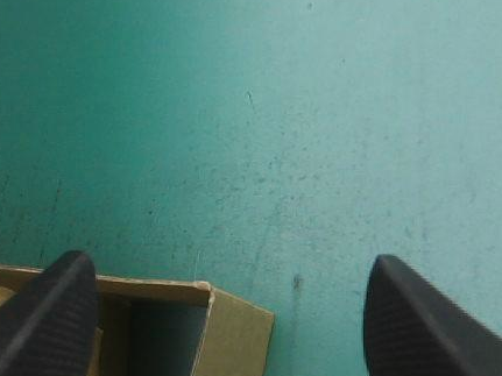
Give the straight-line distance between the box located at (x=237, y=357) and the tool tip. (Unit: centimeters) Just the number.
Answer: 21.7
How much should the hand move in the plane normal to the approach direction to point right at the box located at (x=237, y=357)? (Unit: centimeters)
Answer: 0.6 to the right, then 15.2 down
